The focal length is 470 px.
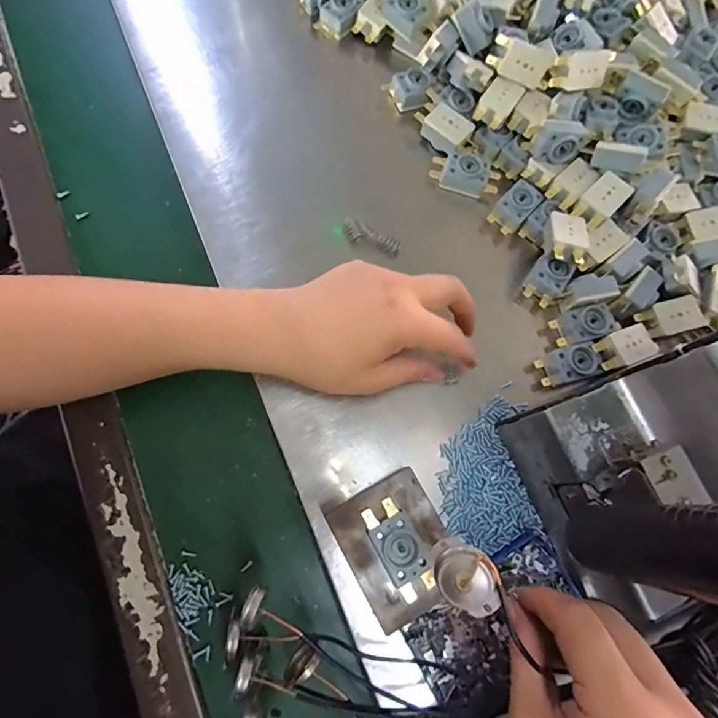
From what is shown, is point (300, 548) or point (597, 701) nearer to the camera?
point (597, 701)

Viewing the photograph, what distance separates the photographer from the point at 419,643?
296 mm

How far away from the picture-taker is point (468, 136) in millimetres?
406

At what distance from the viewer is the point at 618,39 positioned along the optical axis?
0.429m

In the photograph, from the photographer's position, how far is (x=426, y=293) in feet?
0.985

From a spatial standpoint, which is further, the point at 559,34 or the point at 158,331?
the point at 559,34

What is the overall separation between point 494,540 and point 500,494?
3.1cm

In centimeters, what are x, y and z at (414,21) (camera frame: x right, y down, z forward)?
(4.9, -29.7, 41.1)

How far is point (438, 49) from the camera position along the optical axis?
39.5 cm

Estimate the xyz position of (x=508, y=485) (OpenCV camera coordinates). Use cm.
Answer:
(10.6, 9.0, 33.4)

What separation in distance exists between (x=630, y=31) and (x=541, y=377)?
0.330 metres

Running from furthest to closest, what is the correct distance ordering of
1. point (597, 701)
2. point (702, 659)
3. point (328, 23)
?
point (328, 23) → point (702, 659) → point (597, 701)

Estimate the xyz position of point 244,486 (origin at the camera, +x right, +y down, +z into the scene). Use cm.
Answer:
(-8.4, 9.4, 34.0)

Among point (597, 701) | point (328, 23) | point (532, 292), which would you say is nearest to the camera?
point (597, 701)

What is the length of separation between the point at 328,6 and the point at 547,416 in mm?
415

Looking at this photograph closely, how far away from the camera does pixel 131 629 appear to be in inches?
12.01

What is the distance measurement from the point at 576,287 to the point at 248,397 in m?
0.267

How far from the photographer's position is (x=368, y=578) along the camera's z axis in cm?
28.7

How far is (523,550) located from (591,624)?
0.380ft

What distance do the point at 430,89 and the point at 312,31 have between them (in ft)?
0.452

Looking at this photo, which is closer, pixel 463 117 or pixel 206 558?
pixel 206 558

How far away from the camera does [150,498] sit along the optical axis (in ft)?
1.087

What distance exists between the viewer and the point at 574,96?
15.35 inches
